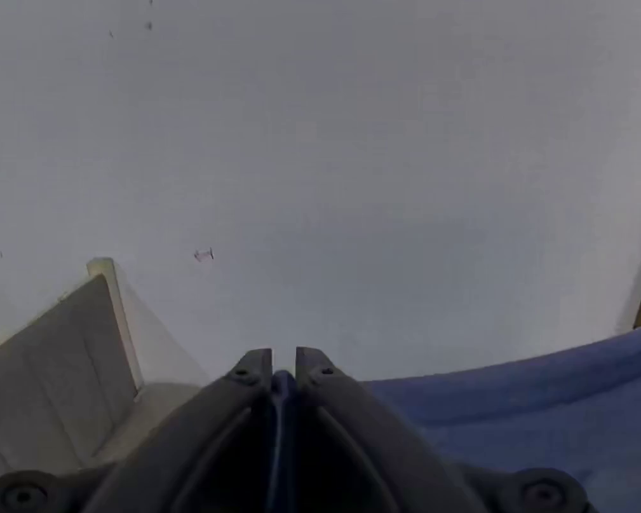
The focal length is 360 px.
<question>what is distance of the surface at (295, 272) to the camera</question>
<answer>31.6 inches.</answer>
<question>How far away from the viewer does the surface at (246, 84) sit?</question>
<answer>26.0 inches.</answer>
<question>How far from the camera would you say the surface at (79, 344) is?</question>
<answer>25.9 inches.</answer>
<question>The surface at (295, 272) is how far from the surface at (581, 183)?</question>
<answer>28.3 inches.</answer>
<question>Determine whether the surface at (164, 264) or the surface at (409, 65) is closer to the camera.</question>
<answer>The surface at (409, 65).</answer>
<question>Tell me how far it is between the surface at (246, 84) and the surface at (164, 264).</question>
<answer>18.0 inches.</answer>
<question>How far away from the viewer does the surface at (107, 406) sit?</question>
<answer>28.5 inches.</answer>
